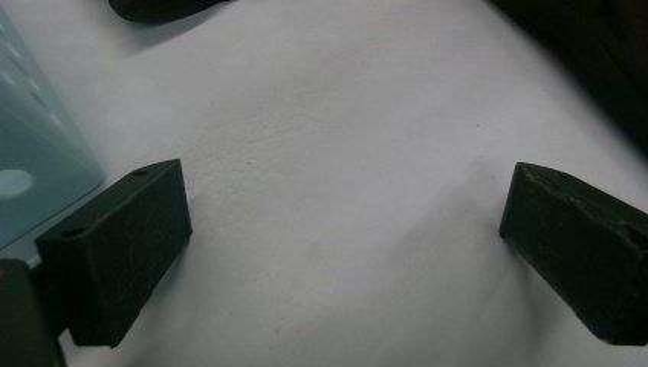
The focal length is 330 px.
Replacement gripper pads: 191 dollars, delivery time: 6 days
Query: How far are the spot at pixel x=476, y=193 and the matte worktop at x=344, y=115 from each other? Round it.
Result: About 5 centimeters
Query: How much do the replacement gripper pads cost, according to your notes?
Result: The replacement gripper pads cost 191 dollars.
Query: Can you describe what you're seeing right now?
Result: My two dark gripper jaws are open over a mostly bare white surface, with a light blue plastic item with holes at the left and dark objects at the top and upper right edges.
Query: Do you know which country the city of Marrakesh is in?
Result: Marrakesh is in Morocco.
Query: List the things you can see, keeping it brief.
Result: gripper jaws, white surface, light blue holed plastic item, dark objects
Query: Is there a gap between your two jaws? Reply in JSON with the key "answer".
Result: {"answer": "yes"}
